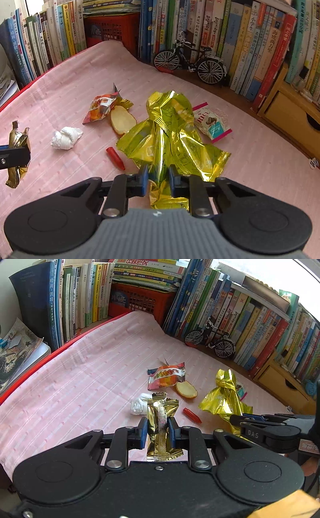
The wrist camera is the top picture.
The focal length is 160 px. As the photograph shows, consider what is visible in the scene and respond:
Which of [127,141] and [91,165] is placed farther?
[91,165]

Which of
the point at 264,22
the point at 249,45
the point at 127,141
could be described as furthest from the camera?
the point at 249,45

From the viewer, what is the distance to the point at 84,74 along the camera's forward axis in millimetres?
362

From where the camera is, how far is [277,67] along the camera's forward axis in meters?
0.214

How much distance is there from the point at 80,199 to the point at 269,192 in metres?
0.263

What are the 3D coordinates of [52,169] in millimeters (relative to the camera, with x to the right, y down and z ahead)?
(-178, 66, 211)

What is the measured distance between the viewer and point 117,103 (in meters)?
0.267

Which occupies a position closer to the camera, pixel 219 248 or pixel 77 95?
pixel 219 248

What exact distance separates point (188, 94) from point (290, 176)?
0.271 m

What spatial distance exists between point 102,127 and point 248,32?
34.2 cm

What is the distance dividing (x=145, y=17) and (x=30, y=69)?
1.160ft

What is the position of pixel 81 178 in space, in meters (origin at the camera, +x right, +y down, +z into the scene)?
(-0.116, 0.074, 0.206)

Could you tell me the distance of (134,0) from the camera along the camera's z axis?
27.7 cm

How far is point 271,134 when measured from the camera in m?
0.267

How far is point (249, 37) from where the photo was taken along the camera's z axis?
0.242m

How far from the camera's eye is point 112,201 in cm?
6.4

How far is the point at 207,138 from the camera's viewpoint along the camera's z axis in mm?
254

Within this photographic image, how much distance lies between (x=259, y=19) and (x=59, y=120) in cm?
44.2

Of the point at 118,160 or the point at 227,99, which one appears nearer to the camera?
the point at 118,160

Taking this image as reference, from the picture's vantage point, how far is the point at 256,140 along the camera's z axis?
10.16 inches

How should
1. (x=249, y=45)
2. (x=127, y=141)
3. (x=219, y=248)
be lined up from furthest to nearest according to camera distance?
(x=249, y=45), (x=127, y=141), (x=219, y=248)

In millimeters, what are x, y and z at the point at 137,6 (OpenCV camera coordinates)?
(-56, -306, 300)

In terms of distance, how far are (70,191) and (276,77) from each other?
0.345m
